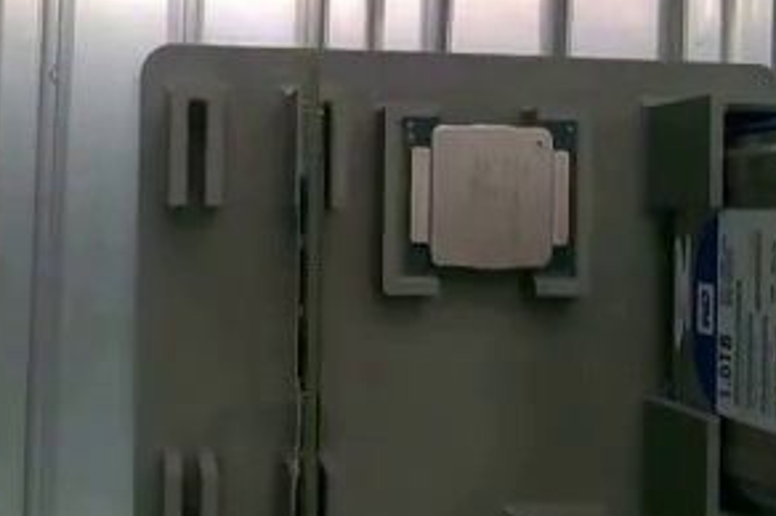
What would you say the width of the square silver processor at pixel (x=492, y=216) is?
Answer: 0.041 m
